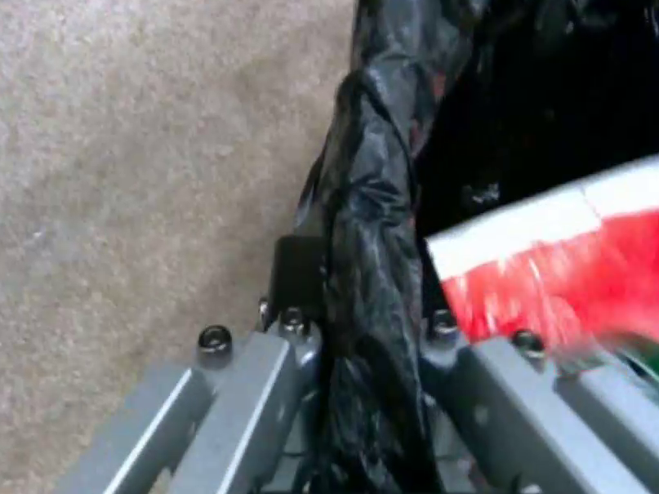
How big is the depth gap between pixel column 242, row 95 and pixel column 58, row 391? Around 90 mm
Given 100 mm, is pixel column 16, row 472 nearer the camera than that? No
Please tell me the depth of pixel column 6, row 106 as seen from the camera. Around 288 mm
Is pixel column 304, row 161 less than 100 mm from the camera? No
